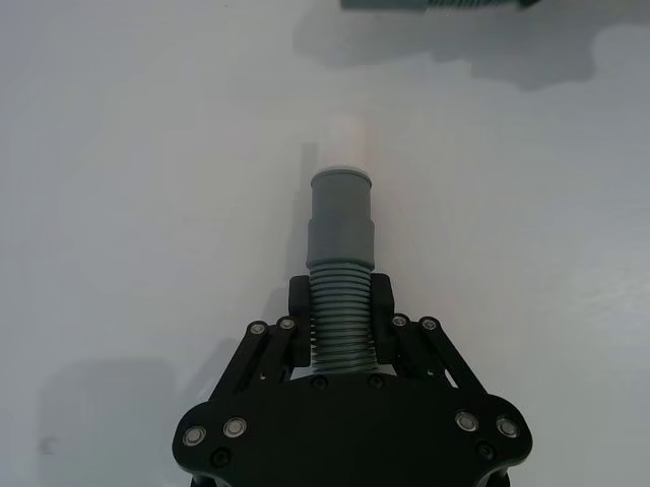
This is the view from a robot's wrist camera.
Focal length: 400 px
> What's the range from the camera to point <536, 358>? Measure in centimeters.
roughly 14.1 centimeters
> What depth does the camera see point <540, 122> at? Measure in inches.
roughly 6.9 inches
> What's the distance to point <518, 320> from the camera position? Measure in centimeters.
roughly 14.5 centimeters
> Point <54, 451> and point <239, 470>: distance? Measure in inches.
roughly 3.0 inches
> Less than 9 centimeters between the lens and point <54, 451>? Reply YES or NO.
NO
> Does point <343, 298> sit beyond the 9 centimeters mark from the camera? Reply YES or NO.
YES
